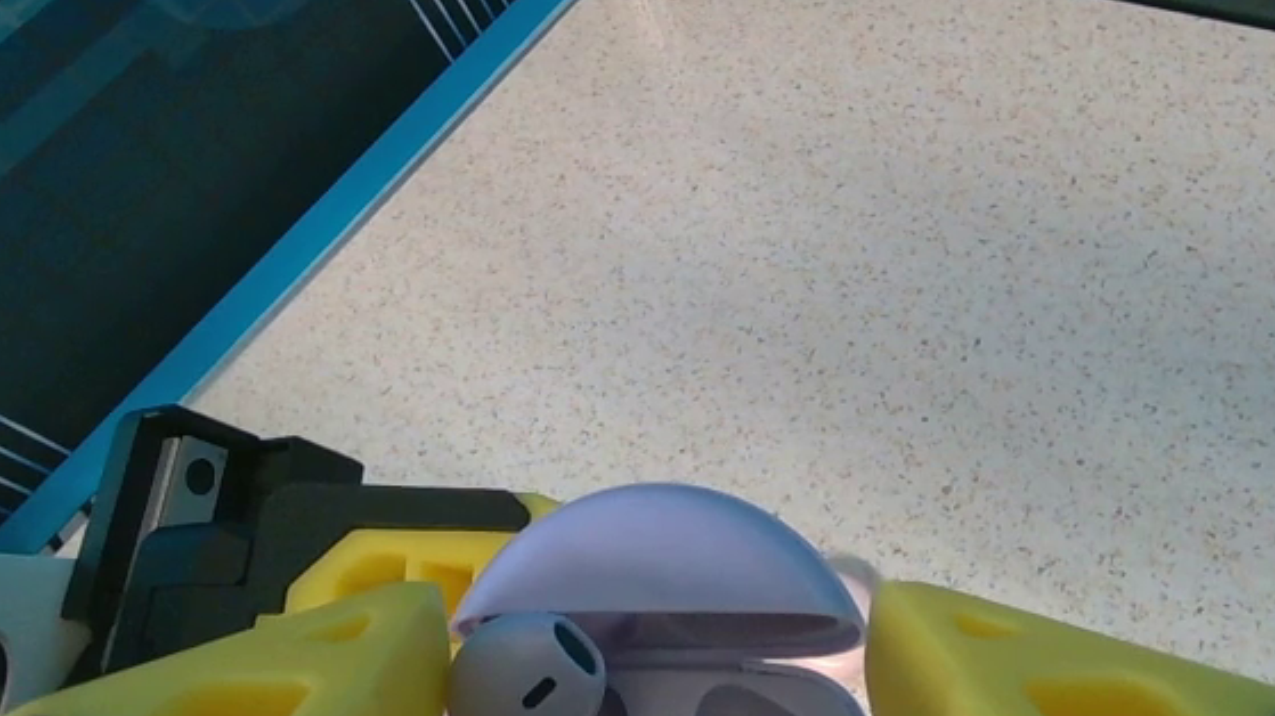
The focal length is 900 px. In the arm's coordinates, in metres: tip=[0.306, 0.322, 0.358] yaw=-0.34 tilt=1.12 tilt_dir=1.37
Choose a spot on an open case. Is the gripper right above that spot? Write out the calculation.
Open case: at (685, 596)
Where the gripper would land: (655, 625)
Error right in the image ≈ 0.003 m
Error up in the image ≈ 0.002 m
Image right, in the arm's axes = (cos(yaw), sin(yaw)) = (cos(-0.34), sin(-0.34)) = (0.943, -0.333)
Image up, in the arm's axes = (-sin(yaw), cos(yaw)) = (0.333, 0.943)
Move = error right * image right + error up * image up = 0.003 * (0.943, -0.333) + 0.002 * (0.333, 0.943) = (0.003, 0.001) m
Goal = tip + move = (0.306, 0.322) + (0.003, 0.001) = (0.309, 0.323) m
Distance to move = sqrt(0.003^2 + 0.001^2) = 0.003 m
Lined up (within 0.02 m)? 0.003 < 0.02, so yes
